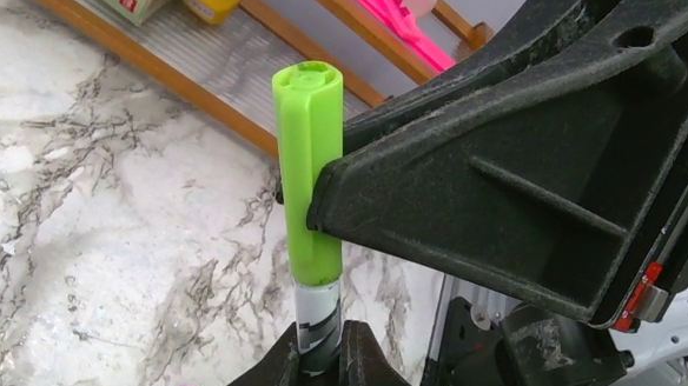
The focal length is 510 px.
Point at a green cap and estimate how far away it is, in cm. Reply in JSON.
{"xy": [310, 80], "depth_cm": 8.8}
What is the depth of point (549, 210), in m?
0.123
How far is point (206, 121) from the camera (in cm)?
43.8
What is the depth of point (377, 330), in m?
0.448
